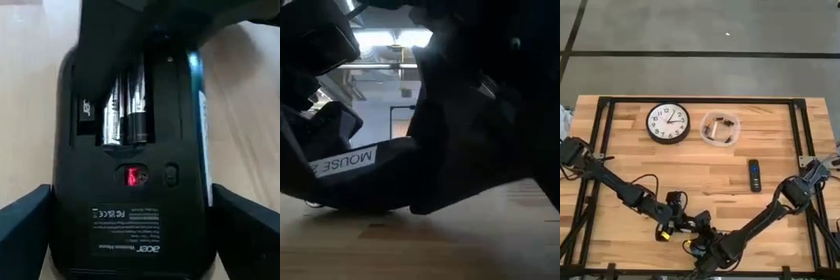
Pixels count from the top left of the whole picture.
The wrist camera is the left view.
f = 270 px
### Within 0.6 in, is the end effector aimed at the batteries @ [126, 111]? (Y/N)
N

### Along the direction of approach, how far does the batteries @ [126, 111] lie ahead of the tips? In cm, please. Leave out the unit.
0.7

